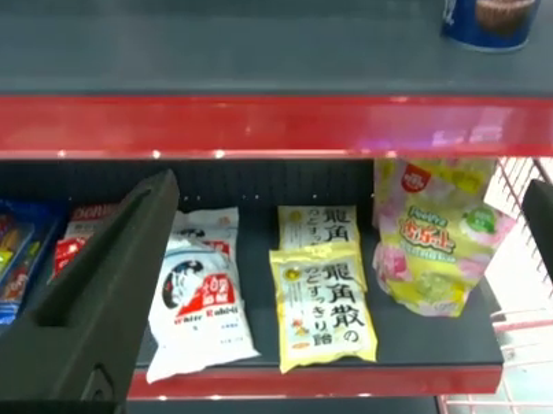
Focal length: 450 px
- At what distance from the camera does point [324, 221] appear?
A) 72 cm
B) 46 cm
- A)
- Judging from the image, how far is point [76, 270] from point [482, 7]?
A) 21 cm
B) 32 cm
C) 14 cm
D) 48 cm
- B)
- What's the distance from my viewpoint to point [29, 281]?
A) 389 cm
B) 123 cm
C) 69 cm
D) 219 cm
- C)
